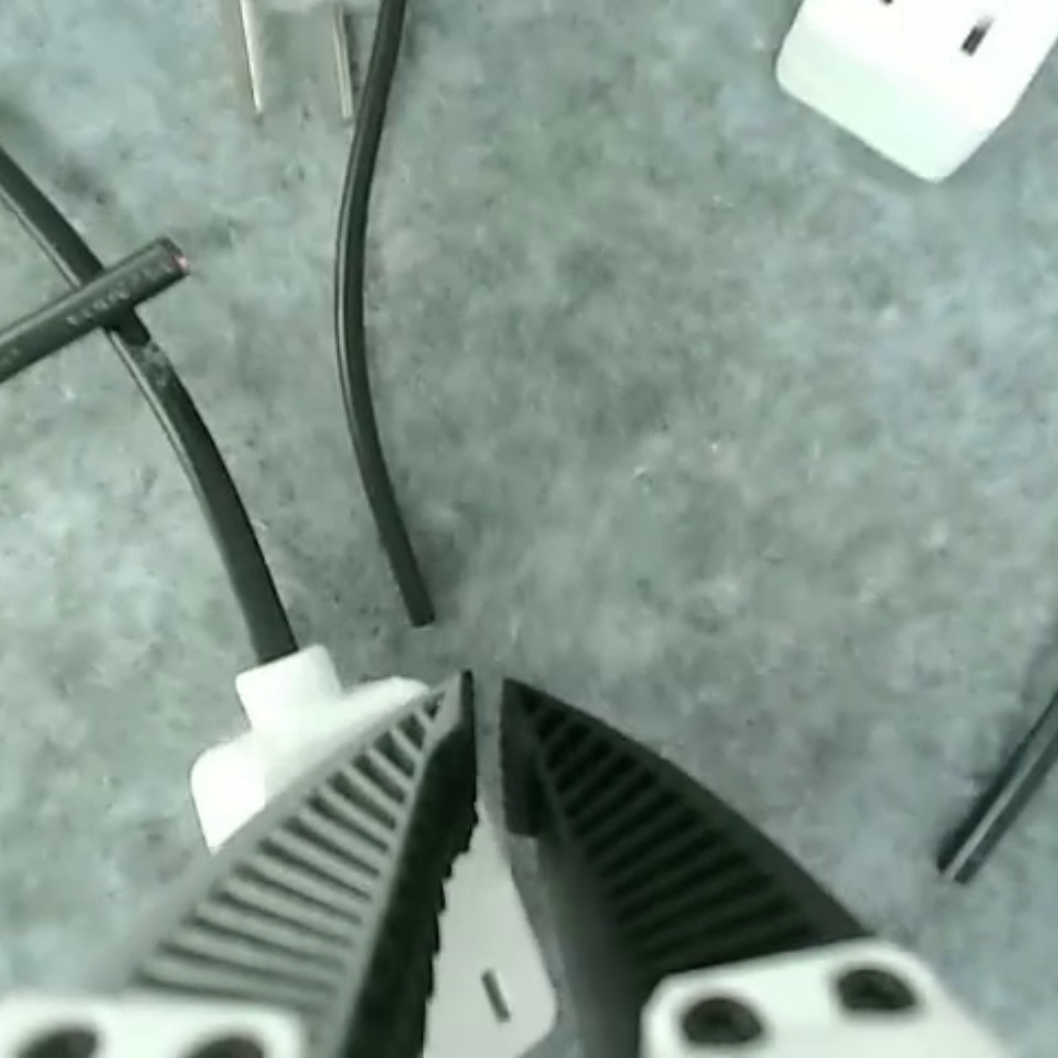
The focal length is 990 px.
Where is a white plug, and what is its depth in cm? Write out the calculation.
Pixel: (918, 78)
Opposite edges: (785, 90), (1026, 90)
Span in pixels = 1026 - 785 = 241 px
Physical span ≈ 3.2 cm
Depth = focal length × physical span / span in pixels = 990 × 3.2 / 241 = 13.1 cm
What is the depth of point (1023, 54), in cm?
12.3
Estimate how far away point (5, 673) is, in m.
0.137
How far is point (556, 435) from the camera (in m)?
0.141
